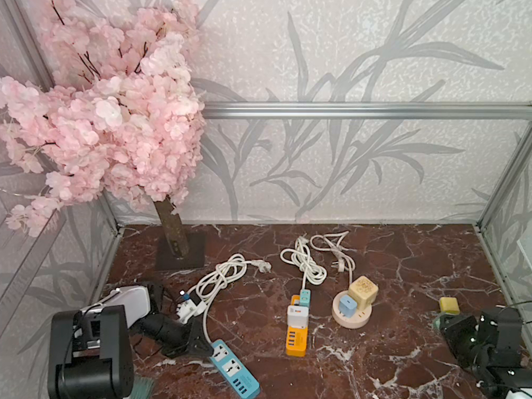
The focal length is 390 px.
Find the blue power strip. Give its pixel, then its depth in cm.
(247, 386), 86.9 cm
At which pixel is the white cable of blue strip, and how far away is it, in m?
(232, 269), 1.093 m
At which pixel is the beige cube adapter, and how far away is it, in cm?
(364, 292), 96.2 cm
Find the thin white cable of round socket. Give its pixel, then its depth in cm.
(333, 242), 116.7 cm
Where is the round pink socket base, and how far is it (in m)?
(361, 316), 0.991 m
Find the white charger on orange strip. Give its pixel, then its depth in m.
(297, 315), 0.935 m
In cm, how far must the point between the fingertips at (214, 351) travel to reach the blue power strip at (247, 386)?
11.5
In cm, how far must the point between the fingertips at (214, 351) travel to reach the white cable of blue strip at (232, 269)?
26.1
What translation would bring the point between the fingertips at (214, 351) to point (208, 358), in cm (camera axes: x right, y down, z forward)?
-1.4, 2.0, 1.1
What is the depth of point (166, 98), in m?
0.65
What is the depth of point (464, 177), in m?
1.15
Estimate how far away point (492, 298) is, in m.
1.06
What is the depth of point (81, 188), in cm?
79.2
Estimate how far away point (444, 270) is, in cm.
112.1
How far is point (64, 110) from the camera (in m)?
0.63
